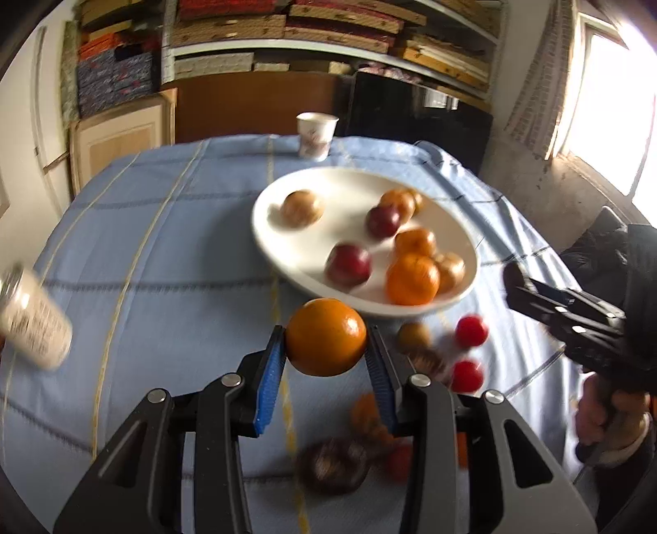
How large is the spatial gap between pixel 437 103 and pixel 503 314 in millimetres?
1349

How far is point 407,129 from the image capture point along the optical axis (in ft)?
3.798

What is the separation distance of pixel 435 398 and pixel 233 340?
0.535 ft

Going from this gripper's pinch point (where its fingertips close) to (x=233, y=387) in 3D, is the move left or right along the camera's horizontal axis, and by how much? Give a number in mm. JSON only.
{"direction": "left", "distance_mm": 29}

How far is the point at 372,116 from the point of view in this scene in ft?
3.565

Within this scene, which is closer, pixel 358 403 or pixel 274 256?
pixel 358 403

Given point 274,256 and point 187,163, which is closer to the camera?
point 274,256

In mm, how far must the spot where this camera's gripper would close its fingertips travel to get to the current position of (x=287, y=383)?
67

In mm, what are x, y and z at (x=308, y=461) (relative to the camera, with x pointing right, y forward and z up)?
(-9, 117, -112)

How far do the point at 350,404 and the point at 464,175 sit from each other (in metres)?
0.592

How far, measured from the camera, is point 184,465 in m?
0.110

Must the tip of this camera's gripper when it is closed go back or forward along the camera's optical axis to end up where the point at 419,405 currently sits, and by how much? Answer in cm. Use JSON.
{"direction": "back", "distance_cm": 6.5}

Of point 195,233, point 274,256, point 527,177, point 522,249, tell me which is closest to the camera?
point 274,256

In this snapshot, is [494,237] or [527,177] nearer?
[494,237]

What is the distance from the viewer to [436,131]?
3.888 ft

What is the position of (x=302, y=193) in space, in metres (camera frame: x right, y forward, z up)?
(-0.025, 0.267, 0.085)

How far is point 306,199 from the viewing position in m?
0.264

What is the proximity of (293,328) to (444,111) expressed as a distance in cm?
153.2

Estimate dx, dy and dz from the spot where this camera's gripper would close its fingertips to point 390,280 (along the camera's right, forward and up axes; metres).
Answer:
(0.055, 0.077, 0.027)

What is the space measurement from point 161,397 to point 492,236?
44.7cm

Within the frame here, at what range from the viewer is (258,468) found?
4.80 inches

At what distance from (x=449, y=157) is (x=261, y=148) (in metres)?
0.482

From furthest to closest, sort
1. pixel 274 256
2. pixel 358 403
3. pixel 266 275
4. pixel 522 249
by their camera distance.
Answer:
1. pixel 522 249
2. pixel 266 275
3. pixel 274 256
4. pixel 358 403

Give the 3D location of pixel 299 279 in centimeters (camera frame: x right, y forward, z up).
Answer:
(-1.9, 19.1, -0.7)

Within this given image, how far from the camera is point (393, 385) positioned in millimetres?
73

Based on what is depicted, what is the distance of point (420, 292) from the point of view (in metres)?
0.193

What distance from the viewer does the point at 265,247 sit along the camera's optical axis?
0.209 meters
